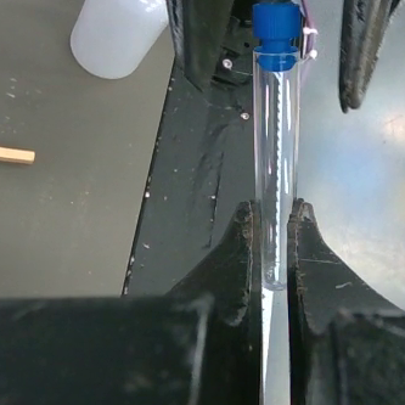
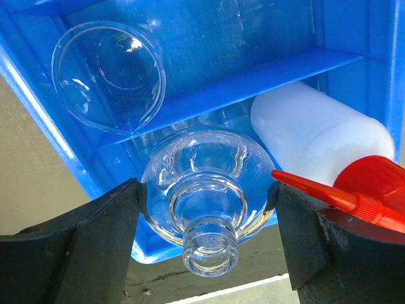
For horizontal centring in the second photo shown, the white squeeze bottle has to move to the left.
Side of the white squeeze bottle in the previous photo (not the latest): left.
